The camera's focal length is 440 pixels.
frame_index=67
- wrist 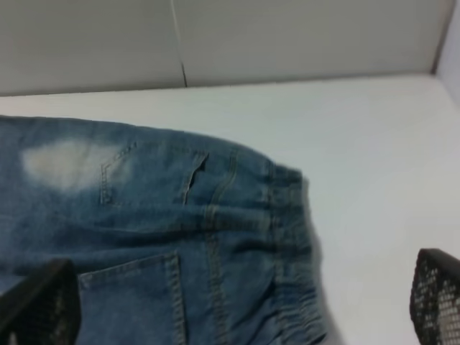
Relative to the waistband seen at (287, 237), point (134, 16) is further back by seventeen centimetres.
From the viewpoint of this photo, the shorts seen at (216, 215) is forty-eight centimetres away.
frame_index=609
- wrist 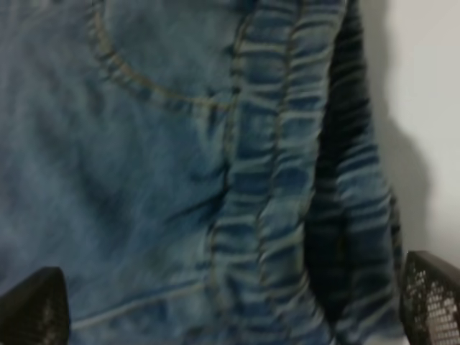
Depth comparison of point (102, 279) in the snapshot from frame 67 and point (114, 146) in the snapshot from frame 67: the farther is point (114, 146) in the snapshot from frame 67.
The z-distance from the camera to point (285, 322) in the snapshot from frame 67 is forty centimetres.
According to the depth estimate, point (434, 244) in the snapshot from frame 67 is forty-eight centimetres from the camera.
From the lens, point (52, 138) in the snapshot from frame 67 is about sixty-two centimetres away.
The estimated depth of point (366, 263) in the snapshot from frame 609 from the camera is eighteen centimetres.
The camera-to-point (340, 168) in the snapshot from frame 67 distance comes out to fifty-seven centimetres.
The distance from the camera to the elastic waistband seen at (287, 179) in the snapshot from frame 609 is eighteen centimetres.
